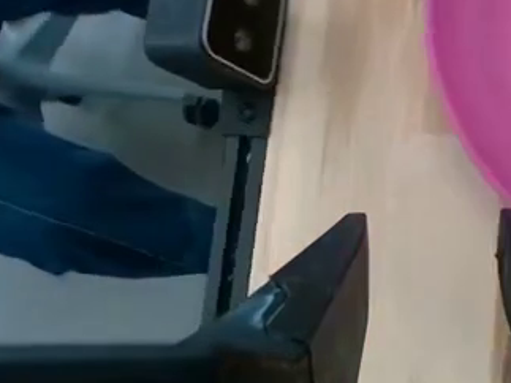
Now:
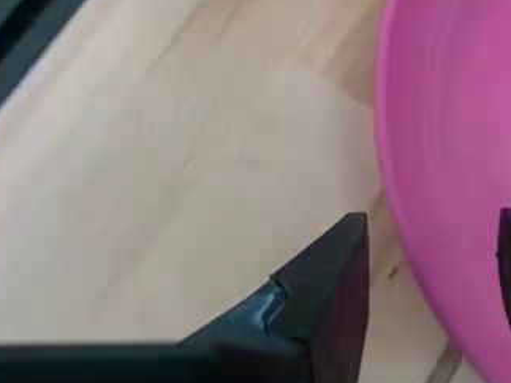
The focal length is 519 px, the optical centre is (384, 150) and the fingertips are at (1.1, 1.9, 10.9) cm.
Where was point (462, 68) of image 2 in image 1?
out of view
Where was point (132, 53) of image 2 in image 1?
[304, 182]
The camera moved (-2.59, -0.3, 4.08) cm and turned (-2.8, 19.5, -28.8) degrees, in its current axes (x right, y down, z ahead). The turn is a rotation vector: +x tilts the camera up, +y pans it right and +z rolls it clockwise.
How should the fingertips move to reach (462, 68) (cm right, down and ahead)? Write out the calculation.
Match in image 1: out of view, so can't triangulate
Depth ≈ 14.3 cm
Right of the camera = (x − centre x) × depth / focal length = (462 − 384) × 14.3 / 519 = 2.1 cm
Down from the camera = (y − centre y) × depth / focal length = (68 − 150) × 14.3 / 519 = -2.3 cm
From the fingertips = (right, down, depth) − fingertips = (2.1, -2.3, 14.3) − (1.1, 1.9, 10.9) = (1.0, -4.2, 3.4) cm
Between the fingers? no
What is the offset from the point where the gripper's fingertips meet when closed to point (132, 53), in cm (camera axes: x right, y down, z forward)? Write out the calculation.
Match in image 1: (304, 182)
Lens distortion: small, but there's too little parallax to triangulate reliably
Depth ≈ 13.6 cm
Right of the camera = (x − centre x) × depth / focal length = (132 − 384) × 13.6 / 519 = -6.6 cm
Down from the camera = (y − centre y) × depth / focal length = (53 − 150) × 13.6 / 519 = -2.5 cm
From the fingertips = (right, down, depth) − fingertips = (-6.6, -2.5, 13.6) − (1.1, 1.9, 10.9) = (-7.7, -4.4, 2.7) cm
Between the fingers? no
